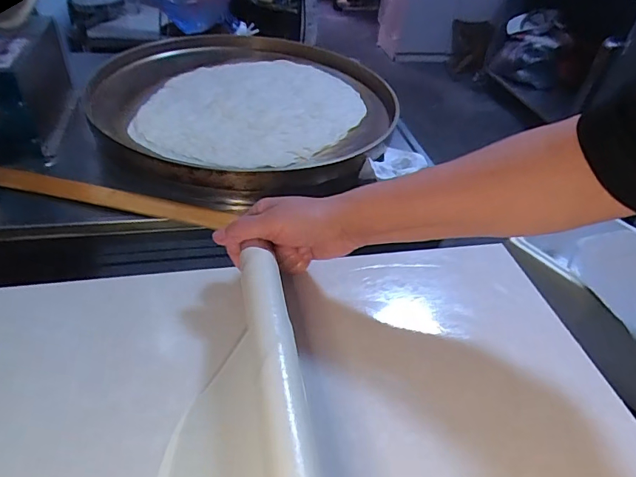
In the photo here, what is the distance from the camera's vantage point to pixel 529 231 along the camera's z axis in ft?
1.27

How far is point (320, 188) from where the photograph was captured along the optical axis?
73.6 cm

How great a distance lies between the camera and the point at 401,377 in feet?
1.32

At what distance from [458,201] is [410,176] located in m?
0.05

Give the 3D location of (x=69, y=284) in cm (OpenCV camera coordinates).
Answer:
(-23.7, 4.3, 43.5)

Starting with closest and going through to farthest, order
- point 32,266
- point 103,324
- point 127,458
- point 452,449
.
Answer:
point 127,458, point 452,449, point 103,324, point 32,266

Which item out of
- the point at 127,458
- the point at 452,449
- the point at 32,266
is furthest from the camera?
the point at 32,266

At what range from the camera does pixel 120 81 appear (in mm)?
832

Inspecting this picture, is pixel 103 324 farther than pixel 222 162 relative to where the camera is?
No

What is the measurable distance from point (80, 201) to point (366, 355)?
19.09 inches

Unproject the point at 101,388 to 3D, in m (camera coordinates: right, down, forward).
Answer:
(-0.169, 0.117, 0.355)

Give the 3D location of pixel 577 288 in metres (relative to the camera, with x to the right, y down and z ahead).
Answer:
(0.814, 0.156, 1.424)

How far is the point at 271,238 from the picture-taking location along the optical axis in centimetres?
40.9

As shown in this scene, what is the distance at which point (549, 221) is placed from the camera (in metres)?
0.37

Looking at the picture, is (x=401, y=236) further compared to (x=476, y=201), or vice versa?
(x=401, y=236)

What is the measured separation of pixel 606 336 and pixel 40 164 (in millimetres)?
1479

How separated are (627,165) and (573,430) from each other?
0.21 metres

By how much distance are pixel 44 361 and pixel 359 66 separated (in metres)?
0.91

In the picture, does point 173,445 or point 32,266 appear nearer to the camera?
point 173,445

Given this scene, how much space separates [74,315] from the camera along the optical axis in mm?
408

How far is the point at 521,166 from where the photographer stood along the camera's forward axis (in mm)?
371

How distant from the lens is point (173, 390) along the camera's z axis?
1.184 feet

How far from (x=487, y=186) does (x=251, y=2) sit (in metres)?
1.98
